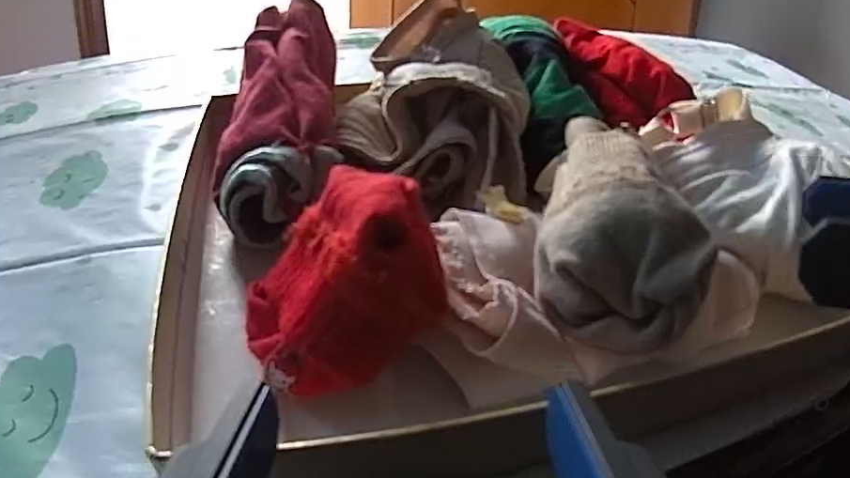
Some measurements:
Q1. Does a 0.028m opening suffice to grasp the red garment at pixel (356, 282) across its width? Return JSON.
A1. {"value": false}

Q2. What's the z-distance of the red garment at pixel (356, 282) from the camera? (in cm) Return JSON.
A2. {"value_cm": 14.9}

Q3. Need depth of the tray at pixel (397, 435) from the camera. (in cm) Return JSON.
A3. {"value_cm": 12.5}

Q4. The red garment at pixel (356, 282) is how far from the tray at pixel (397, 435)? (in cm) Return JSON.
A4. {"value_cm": 4.3}

